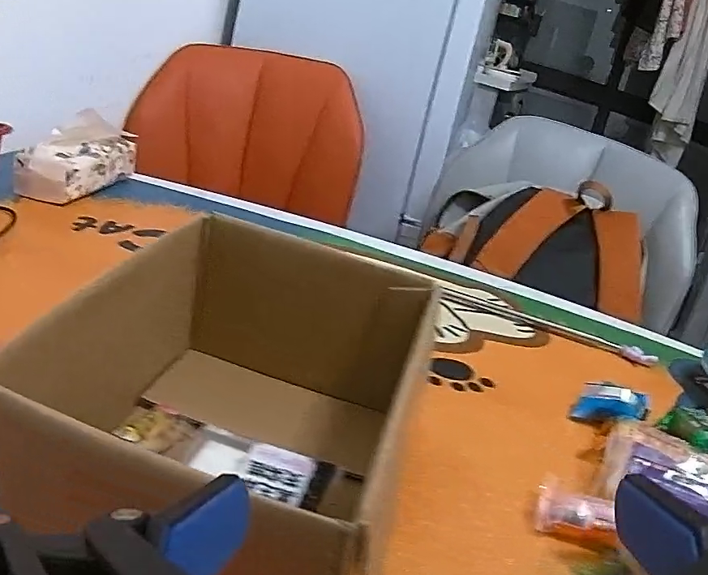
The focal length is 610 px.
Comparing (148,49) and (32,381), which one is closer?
(32,381)

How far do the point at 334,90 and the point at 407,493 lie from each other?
996 millimetres

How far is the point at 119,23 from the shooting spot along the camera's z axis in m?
0.971

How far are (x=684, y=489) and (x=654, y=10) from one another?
2529 millimetres

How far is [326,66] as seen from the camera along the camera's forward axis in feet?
3.935

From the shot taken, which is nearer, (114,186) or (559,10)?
(114,186)

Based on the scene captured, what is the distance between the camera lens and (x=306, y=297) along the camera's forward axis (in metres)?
0.369

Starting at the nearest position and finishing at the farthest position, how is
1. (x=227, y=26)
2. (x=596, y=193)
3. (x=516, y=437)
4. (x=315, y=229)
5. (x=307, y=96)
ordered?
(x=516, y=437)
(x=315, y=229)
(x=596, y=193)
(x=307, y=96)
(x=227, y=26)

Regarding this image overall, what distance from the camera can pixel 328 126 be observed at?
3.832 feet

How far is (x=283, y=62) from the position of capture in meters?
1.206

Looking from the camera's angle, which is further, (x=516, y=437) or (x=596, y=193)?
(x=596, y=193)

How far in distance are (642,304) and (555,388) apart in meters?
0.499

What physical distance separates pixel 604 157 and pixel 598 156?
13 mm

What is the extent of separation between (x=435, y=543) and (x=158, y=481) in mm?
173

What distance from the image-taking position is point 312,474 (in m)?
0.265

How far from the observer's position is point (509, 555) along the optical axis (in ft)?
0.965

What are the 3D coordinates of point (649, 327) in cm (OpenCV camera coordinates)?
(45.6, 5.7, 85.9)

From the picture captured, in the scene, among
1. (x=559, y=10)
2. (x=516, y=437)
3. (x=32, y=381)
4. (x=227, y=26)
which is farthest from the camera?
(x=559, y=10)

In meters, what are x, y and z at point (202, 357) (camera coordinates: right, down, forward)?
(-0.102, 0.045, 0.396)

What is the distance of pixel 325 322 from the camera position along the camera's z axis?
0.372m

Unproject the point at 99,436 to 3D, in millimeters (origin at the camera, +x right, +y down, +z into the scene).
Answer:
(-84, 46, 181)

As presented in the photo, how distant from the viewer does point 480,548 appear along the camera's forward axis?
0.971 ft

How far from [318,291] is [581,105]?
3203mm
